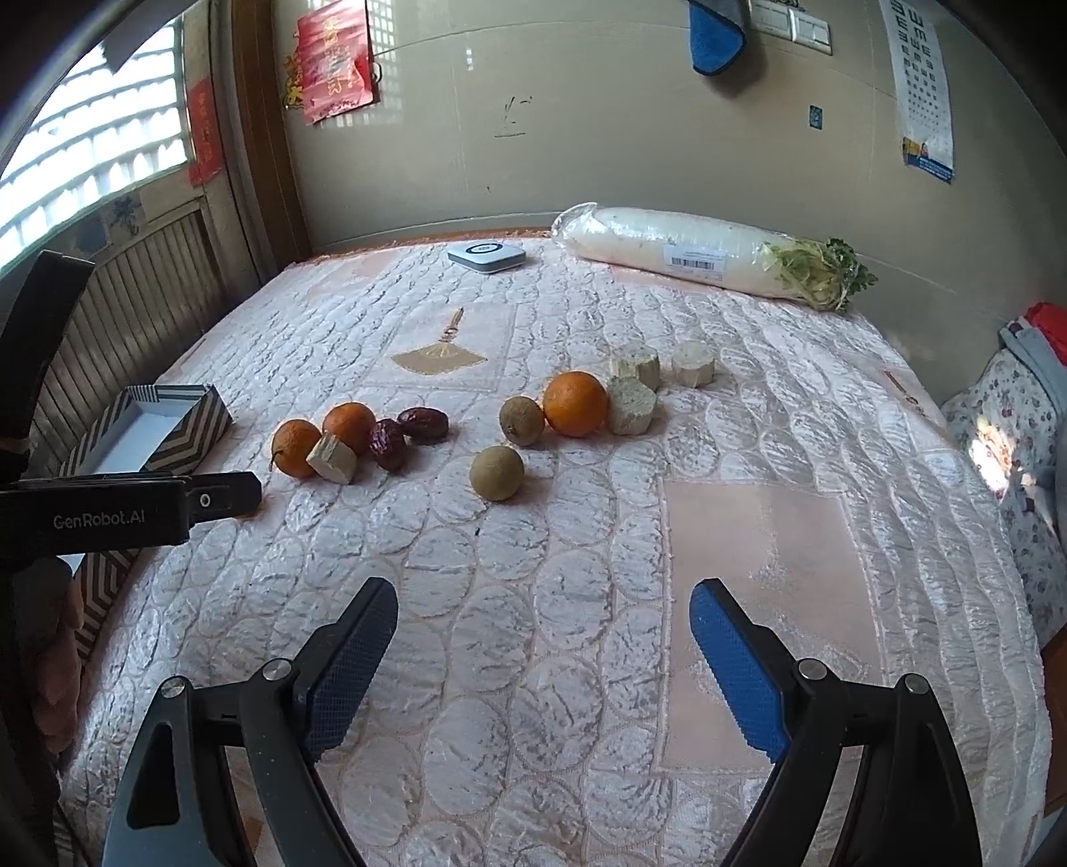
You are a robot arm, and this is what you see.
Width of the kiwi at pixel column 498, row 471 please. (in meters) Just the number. 0.024
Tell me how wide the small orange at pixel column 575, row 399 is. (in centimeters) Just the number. 3.3
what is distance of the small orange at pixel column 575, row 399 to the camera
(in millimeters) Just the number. 200
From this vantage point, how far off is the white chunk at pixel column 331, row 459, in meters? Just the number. 0.190
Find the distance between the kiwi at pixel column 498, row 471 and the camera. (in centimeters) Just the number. 18.2
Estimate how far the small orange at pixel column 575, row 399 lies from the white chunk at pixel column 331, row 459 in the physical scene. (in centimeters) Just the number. 12.7
